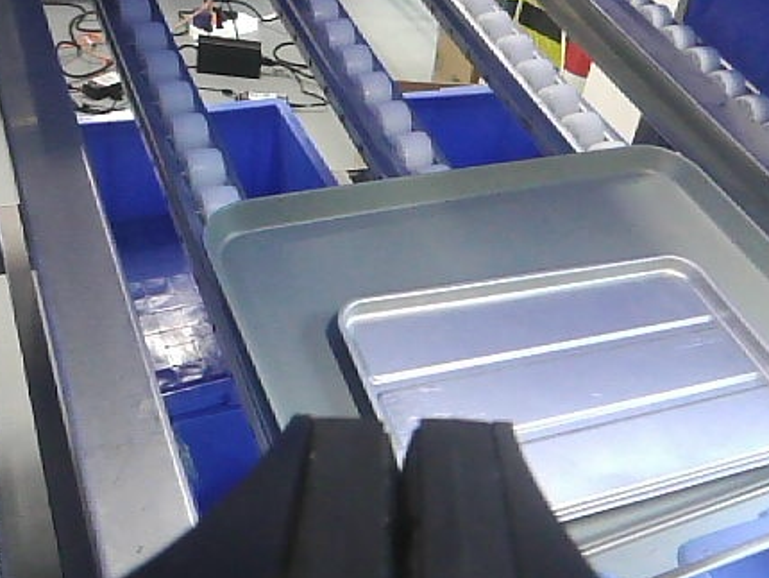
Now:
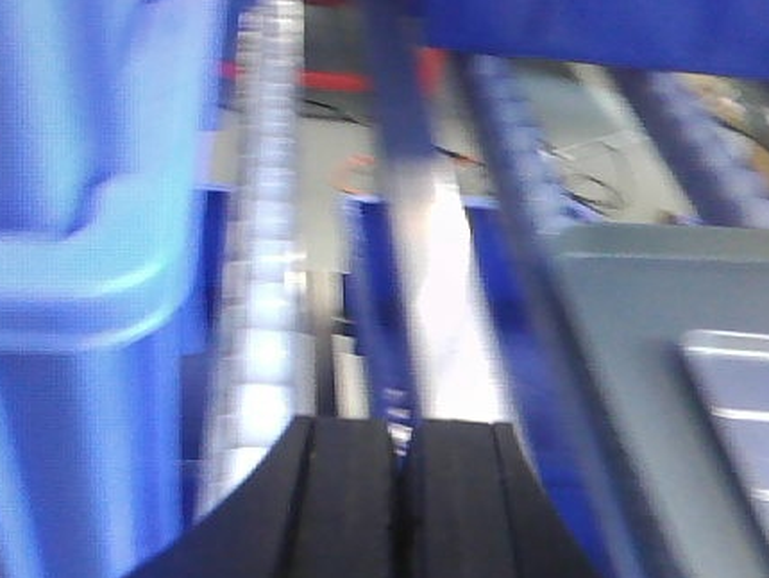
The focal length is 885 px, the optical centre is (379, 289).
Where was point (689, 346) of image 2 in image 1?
[343, 317]
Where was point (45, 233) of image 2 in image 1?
out of view
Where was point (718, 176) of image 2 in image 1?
[365, 110]
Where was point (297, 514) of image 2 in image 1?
on the gripper
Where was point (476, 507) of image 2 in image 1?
on the gripper
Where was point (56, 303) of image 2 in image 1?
out of view
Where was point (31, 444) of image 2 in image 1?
out of view
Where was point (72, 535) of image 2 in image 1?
out of view
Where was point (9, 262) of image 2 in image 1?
out of view
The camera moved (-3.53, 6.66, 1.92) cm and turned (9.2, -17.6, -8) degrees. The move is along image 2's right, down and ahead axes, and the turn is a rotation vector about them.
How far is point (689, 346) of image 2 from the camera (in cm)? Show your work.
Match in image 1: (343, 317)
Lens distortion: small
Without the rotation = (343, 317) rotated by (-9.2, 17.6, 8) degrees = (608, 480)
Shift in y = 480 - 346 = 134 px
Pixels from centre = 480 - 289 = 191 px
Depth = (focal length * move down - pixels from centre * move ahead) / shift = (885 * 6.66 - 191 * 1.92) / 134 = (5894.1 - 366.72) / 134 = 5527.38 / 134 = 41.2 cm
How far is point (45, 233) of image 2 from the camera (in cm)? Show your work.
Match in image 1: out of view, so can't triangulate
Depth ~ 19.3 cm
